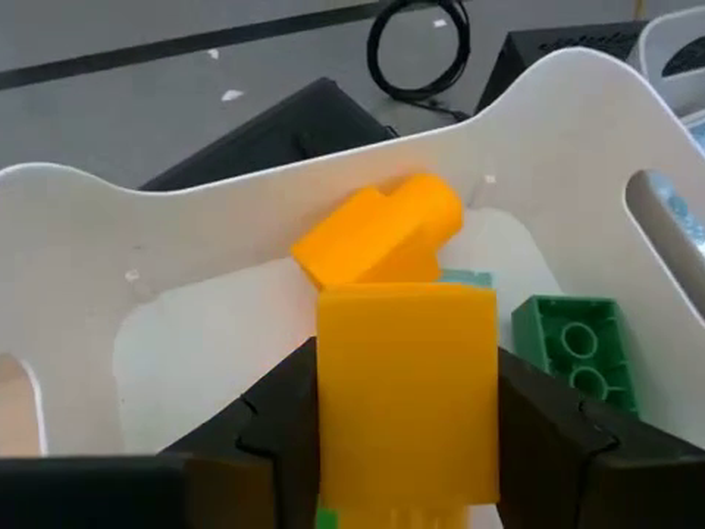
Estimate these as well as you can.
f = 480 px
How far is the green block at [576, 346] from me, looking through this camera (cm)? The green block at [576, 346] sits about 17.0 centimetres away.
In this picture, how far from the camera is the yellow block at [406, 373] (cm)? Roughly 8.4 centimetres from the viewpoint.
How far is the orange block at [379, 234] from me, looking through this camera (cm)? Depth: 16.4 centimetres.
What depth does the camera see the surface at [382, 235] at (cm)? Around 16.4 centimetres.
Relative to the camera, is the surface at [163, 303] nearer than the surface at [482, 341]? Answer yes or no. no
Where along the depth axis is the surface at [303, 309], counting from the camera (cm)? Roughly 18.7 centimetres from the viewpoint.
